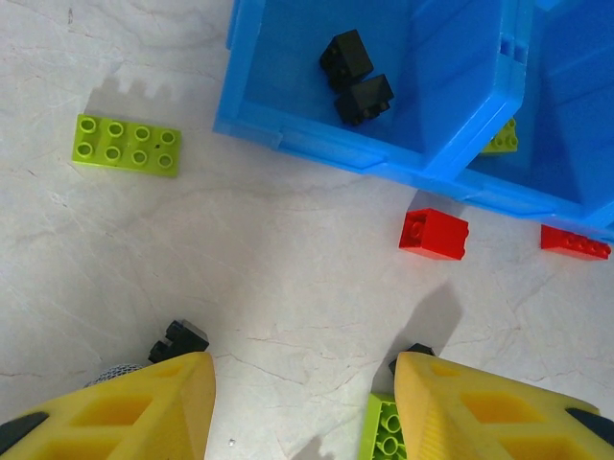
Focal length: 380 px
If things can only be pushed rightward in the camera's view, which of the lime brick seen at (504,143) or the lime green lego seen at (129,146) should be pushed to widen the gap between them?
the lime brick
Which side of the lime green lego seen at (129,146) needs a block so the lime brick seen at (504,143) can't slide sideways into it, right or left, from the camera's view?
right
